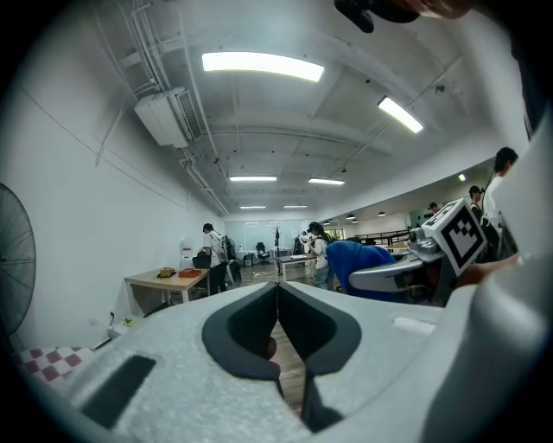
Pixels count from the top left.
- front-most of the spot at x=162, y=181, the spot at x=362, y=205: spot at x=162, y=181
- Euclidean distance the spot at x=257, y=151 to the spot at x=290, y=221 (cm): 382
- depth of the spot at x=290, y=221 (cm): 637
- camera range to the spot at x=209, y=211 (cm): 513
